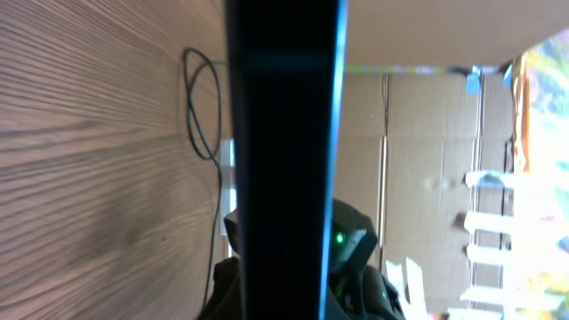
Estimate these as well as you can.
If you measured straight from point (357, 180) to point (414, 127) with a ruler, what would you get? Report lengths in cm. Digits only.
25.5
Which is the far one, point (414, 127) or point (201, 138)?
point (414, 127)
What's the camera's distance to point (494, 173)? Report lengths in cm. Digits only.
94.0
